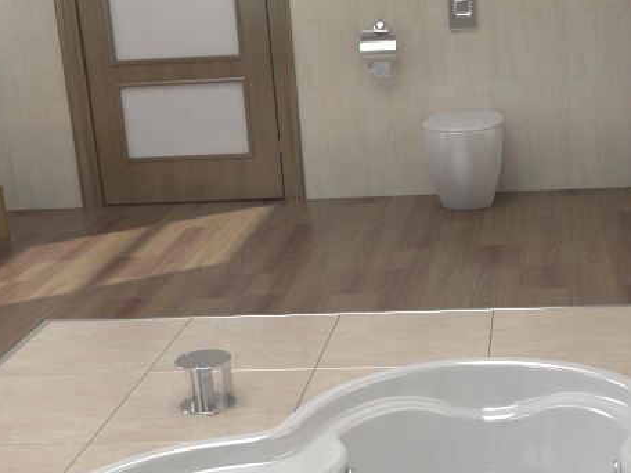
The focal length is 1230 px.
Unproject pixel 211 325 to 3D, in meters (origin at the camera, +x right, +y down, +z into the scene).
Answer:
(-0.34, 0.29, 4.01)

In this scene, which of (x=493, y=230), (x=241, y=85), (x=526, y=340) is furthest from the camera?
(x=241, y=85)

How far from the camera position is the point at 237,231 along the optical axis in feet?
17.1

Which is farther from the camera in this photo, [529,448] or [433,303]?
[433,303]

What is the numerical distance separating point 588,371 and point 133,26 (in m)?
3.14

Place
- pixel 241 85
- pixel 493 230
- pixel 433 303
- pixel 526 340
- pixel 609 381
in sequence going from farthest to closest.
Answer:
pixel 241 85 → pixel 493 230 → pixel 433 303 → pixel 526 340 → pixel 609 381

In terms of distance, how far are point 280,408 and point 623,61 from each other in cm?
277

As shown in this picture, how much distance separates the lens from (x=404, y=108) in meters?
5.52

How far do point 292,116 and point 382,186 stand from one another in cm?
51

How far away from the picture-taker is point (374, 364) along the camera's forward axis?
3532 millimetres

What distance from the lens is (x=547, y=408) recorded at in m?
3.33

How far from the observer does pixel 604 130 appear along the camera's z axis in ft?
17.7

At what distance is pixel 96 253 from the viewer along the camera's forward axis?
5.04 meters

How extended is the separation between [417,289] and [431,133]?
107 centimetres

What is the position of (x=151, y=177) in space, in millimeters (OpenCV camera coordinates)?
(-761, -273, 5823)

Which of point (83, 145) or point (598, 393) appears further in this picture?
point (83, 145)

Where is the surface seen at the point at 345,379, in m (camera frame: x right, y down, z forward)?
(0.08, 0.40, 3.43)

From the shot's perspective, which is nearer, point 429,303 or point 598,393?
point 598,393

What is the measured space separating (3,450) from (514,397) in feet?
4.52

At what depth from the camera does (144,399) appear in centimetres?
343

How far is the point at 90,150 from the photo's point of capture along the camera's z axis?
19.1 feet

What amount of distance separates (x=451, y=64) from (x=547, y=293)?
170cm

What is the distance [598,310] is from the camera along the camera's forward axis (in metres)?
3.83
